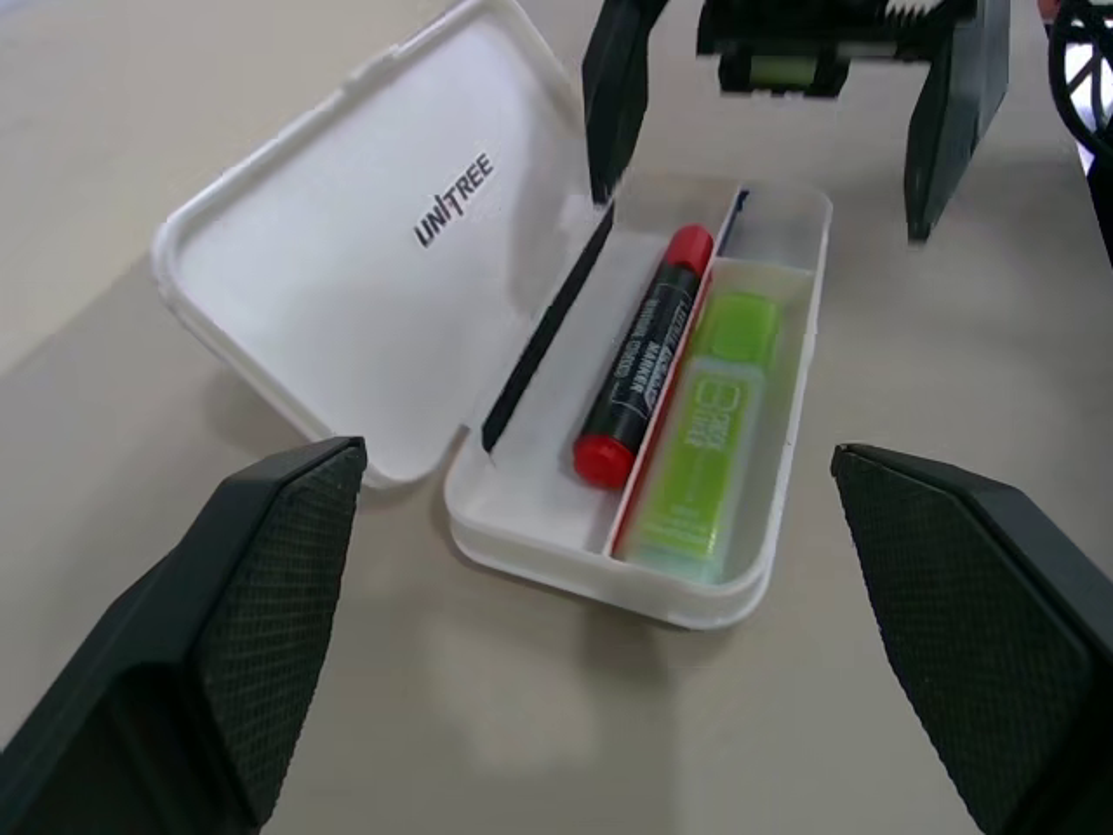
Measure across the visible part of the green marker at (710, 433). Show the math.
Physical size ≈ 2.5 cm
Edges: (666, 419), (749, 446)
Apparent size = √((749 - 666)² + (446 - 419)²) = 87 px
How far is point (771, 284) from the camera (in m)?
0.246
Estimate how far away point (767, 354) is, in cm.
22.8
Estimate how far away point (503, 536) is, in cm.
17.5
